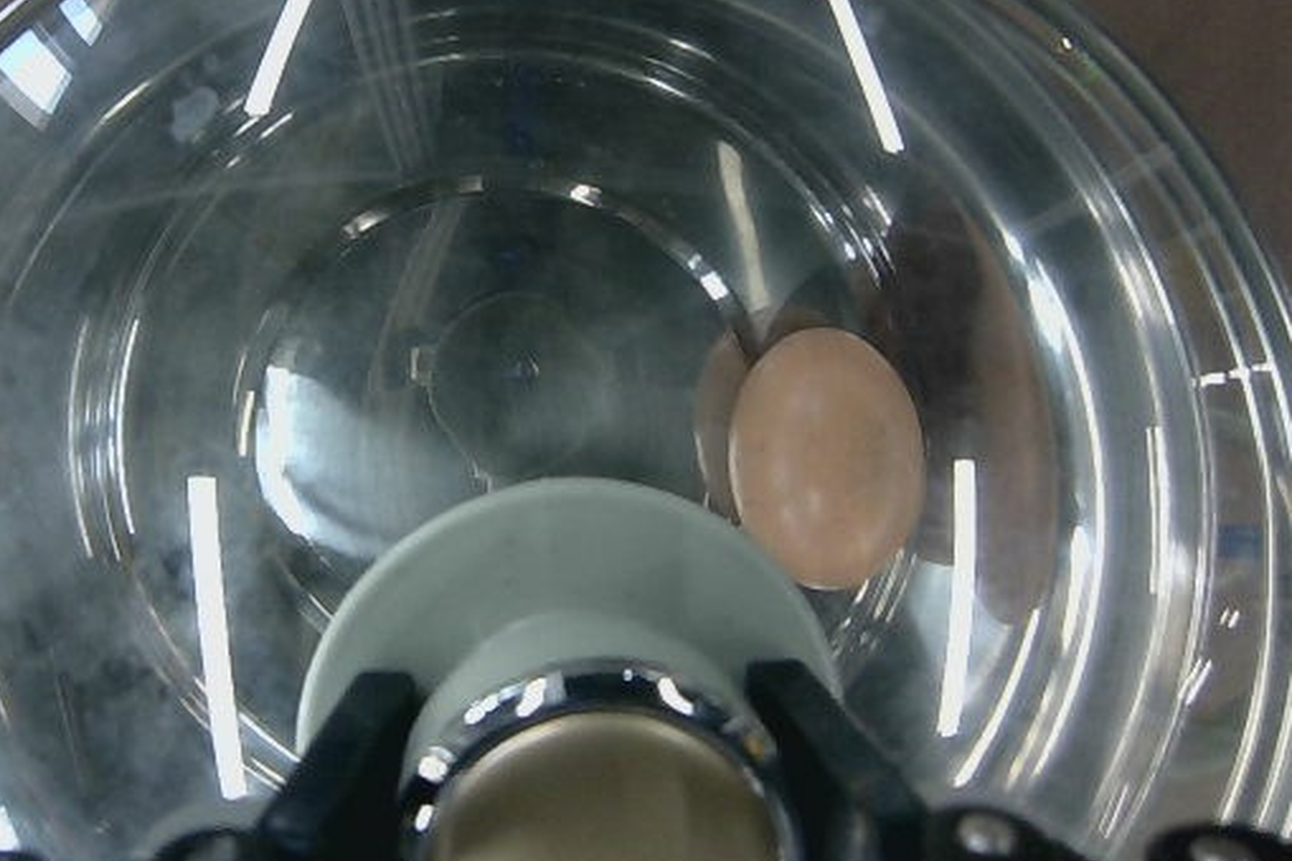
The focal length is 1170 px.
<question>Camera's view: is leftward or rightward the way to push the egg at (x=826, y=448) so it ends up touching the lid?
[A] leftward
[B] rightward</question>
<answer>[A] leftward</answer>
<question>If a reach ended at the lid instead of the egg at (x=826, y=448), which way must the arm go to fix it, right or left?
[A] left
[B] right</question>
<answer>[B] right</answer>
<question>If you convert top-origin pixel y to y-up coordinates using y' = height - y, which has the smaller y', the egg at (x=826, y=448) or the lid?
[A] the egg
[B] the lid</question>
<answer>[A] the egg</answer>
